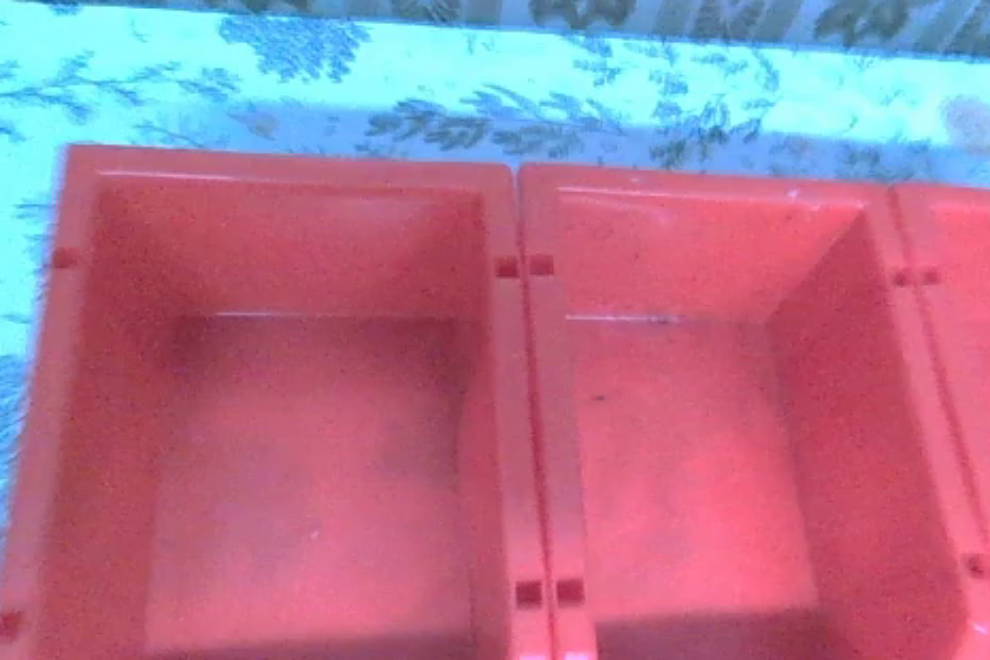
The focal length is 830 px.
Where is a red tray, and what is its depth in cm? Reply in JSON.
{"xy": [277, 522], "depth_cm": 26.5}
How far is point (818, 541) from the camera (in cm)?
28.5
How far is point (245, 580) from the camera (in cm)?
25.7
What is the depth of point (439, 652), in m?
0.260
